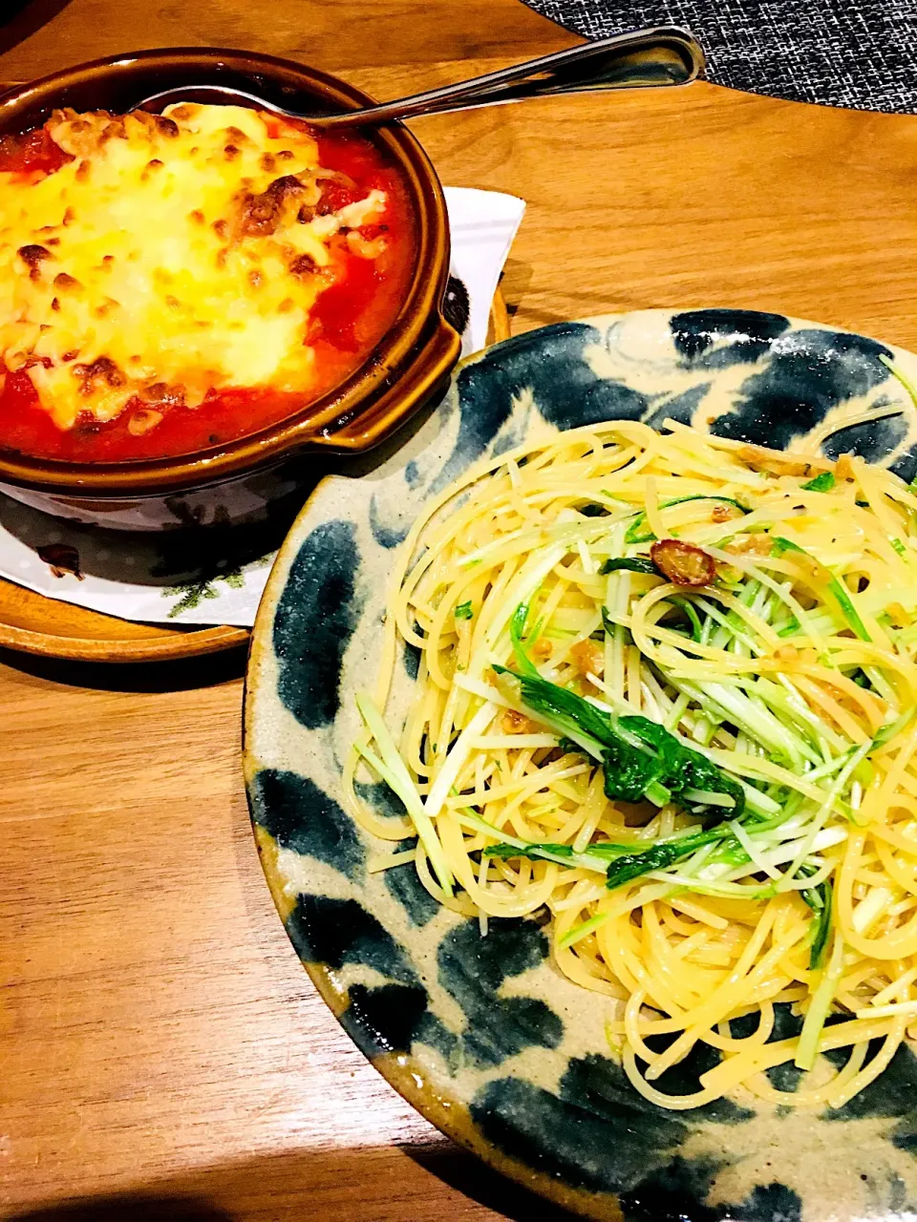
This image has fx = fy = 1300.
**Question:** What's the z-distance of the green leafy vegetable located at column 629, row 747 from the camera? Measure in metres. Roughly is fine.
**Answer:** 0.30 m

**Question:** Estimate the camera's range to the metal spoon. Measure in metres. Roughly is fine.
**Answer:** 0.41 m

